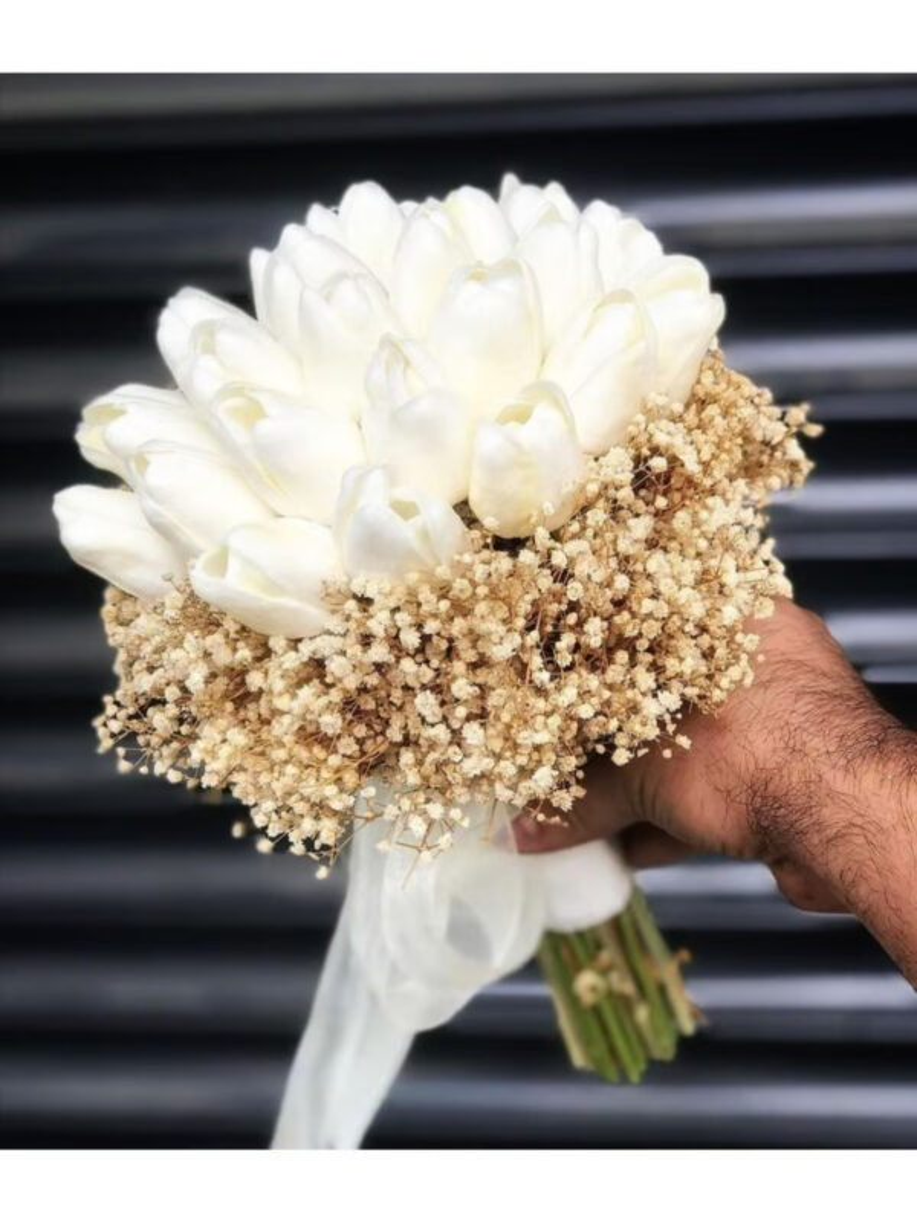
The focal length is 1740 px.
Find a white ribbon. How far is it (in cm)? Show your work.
Pixel: (428, 956)
Edge pixels: (272, 1143), (605, 843)
Size in the image = sqrt((605 - 272)^2 + (1143 - 843)^2) = 448 px
Physical size ≈ 17.4 cm
Depth = focal length * physical size / size in the image = 1740 * 17.4 / 448 = 67.6 cm
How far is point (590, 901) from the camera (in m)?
0.67
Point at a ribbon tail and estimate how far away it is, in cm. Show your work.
Pixel: (341, 1057)
Edge pixels: (320, 1149), (350, 905)
Size in the image = sqrt((350 - 320)^2 + (1149 - 905)^2) = 246 px
Physical size ≈ 10.3 cm
Depth = focal length * physical size / size in the image = 1740 * 10.3 / 246 = 72.9 cm
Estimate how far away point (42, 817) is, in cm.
97.5
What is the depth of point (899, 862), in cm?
54.7
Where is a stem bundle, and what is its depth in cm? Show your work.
Pixel: (618, 993)
Edge pixels: (601, 924), (639, 1079)
Size in the image = sqrt((639 - 601)^2 + (1079 - 924)^2) = 160 px
Physical size ≈ 6.7 cm
Depth = focal length * physical size / size in the image = 1740 * 6.7 / 160 = 72.9 cm
